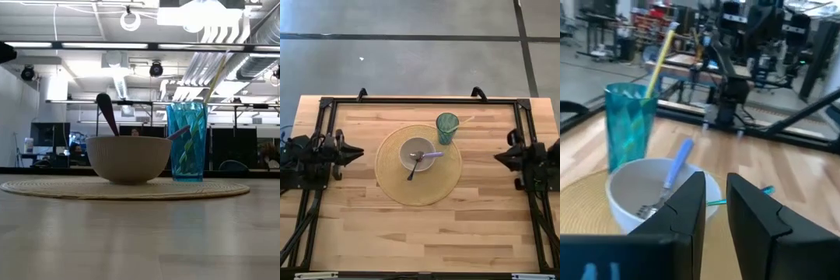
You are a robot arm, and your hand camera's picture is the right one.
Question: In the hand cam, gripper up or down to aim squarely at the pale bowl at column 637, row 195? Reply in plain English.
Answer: Direction: down.

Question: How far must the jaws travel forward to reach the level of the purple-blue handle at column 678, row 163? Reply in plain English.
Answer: Still 26.9 cm.

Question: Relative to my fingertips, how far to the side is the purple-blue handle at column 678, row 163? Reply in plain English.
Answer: Looks like 4.1 cm left.

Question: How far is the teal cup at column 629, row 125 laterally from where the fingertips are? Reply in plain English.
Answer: Estimate: 12.2 cm left.

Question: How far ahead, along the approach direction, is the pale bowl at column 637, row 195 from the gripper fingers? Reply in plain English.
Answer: The pale bowl at column 637, row 195: 23.7 cm.

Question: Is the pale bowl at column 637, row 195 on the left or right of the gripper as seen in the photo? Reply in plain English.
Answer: From what I can see, left.

